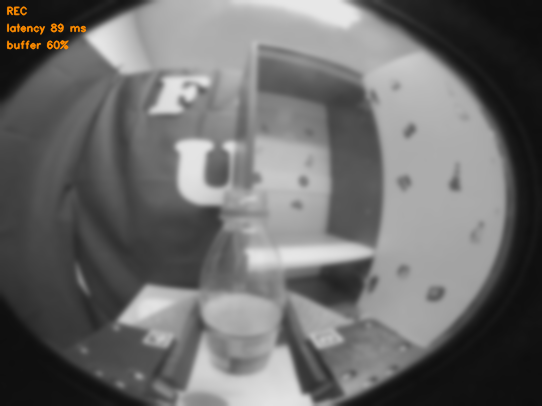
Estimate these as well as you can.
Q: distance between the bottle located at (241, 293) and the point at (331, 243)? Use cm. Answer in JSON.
{"estimate_cm": 49.7}

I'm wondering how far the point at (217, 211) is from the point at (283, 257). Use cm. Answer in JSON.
{"estimate_cm": 44.3}

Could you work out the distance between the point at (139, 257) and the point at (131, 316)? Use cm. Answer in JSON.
{"estimate_cm": 31.5}

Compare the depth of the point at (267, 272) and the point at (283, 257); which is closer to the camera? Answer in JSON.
{"estimate": "point at (267, 272)"}

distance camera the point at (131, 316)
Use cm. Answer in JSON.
{"estimate_cm": 36.1}

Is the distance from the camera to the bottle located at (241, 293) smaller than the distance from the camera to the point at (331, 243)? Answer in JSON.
{"estimate": true}

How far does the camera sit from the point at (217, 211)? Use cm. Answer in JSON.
{"estimate_cm": 73.0}

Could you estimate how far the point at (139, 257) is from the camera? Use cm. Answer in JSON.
{"estimate_cm": 59.3}

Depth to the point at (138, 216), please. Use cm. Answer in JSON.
{"estimate_cm": 59.6}

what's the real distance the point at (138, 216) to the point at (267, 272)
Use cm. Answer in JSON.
{"estimate_cm": 73.2}

